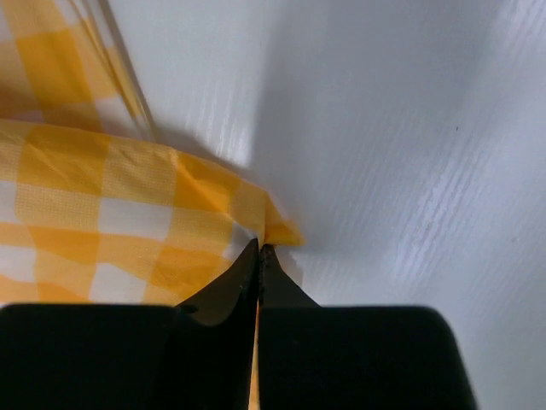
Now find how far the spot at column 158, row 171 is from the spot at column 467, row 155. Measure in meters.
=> 0.118
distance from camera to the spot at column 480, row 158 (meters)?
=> 0.120
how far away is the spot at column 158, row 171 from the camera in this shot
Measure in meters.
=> 0.135
